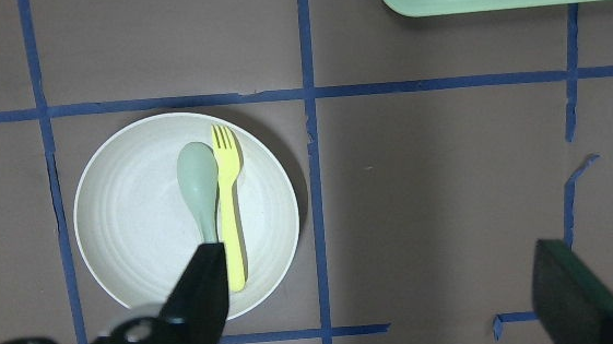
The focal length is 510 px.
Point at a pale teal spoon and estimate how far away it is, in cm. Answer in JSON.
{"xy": [196, 157], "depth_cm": 45.8}
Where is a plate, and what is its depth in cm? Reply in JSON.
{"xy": [138, 234], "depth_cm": 47.8}
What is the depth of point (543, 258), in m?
0.138
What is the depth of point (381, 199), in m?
0.481
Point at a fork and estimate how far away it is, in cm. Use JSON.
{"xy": [225, 146], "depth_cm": 45.5}
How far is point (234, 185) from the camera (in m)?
0.464
